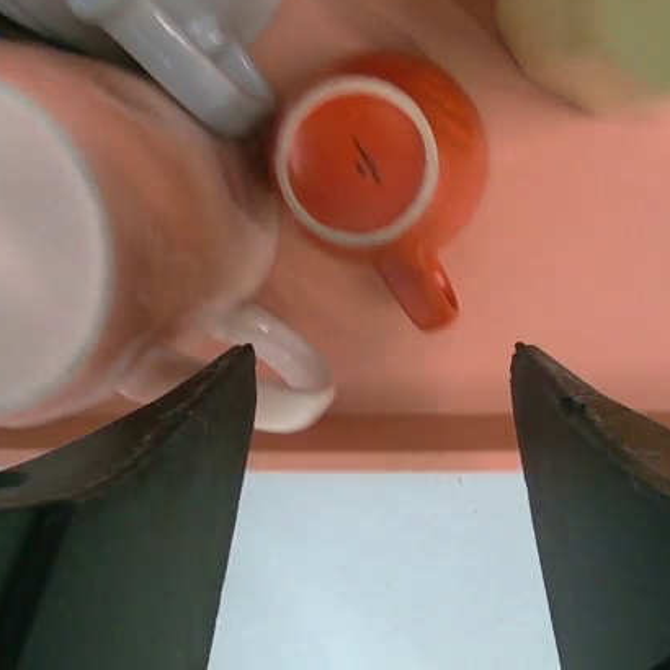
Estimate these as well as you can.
> If someone looked at this image through the back of the sheet, on which side of the handle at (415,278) would they see the pink mug, right or left?
right
> After rotating the photo 90 degrees counterclockwise, is the handle higher or lower than the pink mug?
higher
